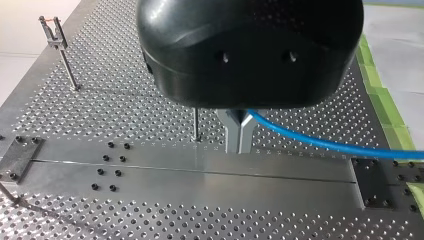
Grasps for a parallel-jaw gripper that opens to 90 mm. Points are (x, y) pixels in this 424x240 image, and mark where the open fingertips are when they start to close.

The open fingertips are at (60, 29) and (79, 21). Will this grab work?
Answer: No

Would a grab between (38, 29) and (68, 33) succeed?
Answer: Yes

